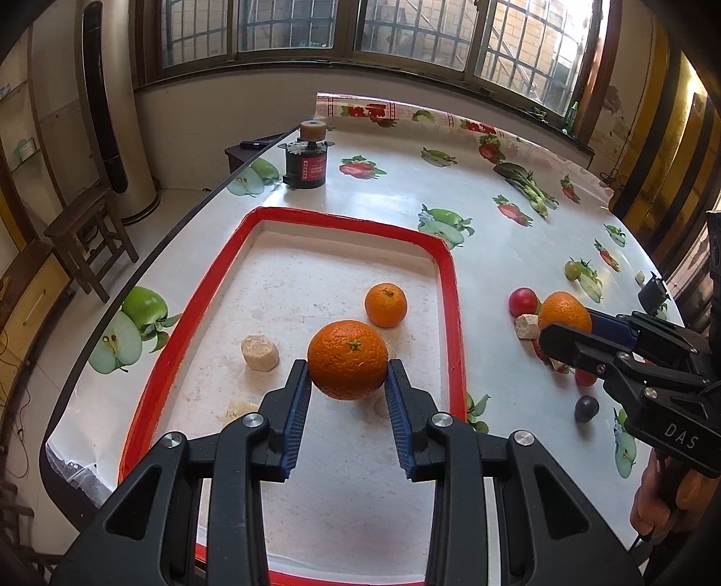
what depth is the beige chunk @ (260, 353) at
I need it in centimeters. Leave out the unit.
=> 18.1
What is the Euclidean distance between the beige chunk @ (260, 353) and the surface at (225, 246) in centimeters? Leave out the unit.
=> 10.9
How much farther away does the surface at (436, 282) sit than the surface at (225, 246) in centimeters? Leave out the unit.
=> 3.7
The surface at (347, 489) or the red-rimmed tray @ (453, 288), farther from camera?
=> red-rimmed tray @ (453, 288)
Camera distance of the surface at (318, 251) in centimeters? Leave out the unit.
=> 27.8
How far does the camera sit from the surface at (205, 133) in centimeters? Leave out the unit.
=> 133.5
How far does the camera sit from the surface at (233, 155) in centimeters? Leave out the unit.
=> 104.1
